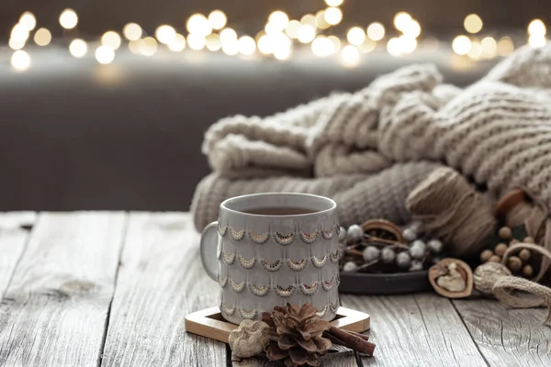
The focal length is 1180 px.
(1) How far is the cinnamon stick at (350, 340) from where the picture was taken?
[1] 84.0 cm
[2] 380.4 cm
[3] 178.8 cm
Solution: 1
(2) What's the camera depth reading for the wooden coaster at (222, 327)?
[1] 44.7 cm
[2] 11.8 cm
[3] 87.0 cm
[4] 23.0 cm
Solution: 3
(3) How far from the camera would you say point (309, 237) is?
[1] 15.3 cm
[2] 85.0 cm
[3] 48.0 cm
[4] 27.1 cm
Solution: 2
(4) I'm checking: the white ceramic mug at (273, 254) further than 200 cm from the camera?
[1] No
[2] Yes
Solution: 1
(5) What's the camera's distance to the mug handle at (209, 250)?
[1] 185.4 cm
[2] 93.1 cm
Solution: 2
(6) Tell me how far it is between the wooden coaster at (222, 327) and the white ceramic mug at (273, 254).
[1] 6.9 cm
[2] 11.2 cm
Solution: 1
